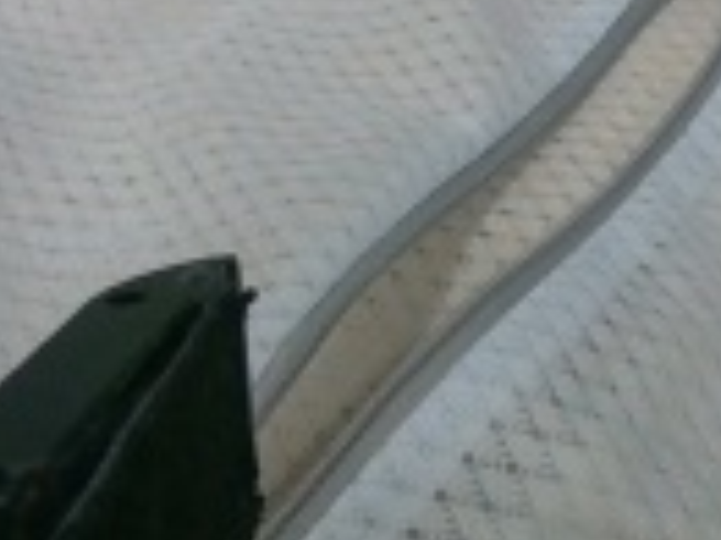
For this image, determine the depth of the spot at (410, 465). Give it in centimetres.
About 19.6 centimetres.
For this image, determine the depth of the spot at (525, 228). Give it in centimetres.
About 23.1 centimetres.
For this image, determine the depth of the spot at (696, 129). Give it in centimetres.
About 24.2 centimetres.
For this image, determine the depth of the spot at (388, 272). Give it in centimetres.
About 22.9 centimetres.
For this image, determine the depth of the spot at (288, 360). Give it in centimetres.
About 21.9 centimetres.
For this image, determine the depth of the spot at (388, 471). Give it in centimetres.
About 19.6 centimetres.
